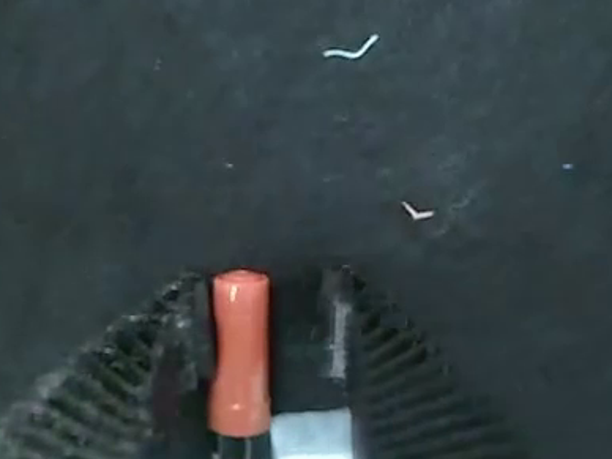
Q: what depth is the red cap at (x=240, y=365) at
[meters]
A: 0.116 m
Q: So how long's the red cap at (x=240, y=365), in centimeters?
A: 2.7 cm
